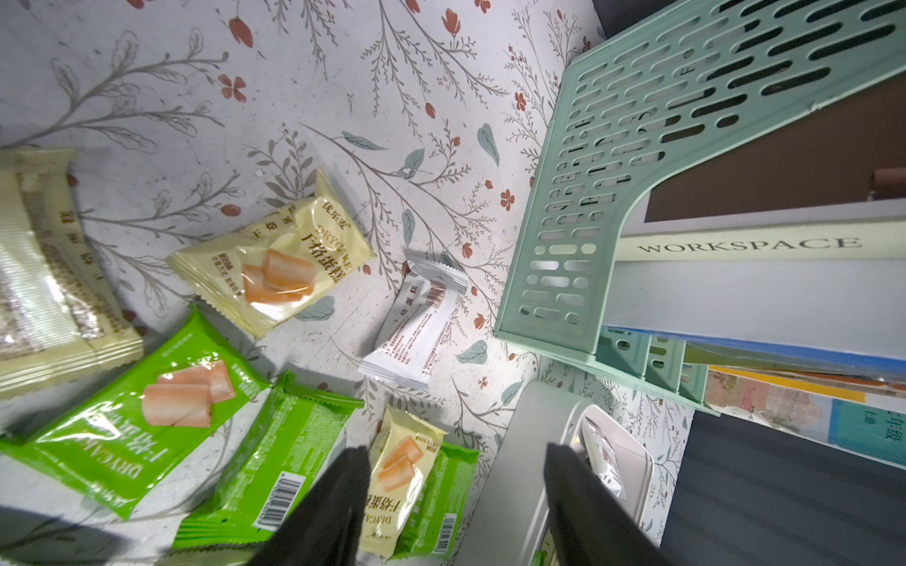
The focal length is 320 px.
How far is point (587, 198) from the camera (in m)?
0.244
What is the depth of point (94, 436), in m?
0.124
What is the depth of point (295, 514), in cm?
6.7
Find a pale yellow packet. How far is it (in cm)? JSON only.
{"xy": [407, 443], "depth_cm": 20.7}
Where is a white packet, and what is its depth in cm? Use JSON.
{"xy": [401, 360], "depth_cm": 20.1}
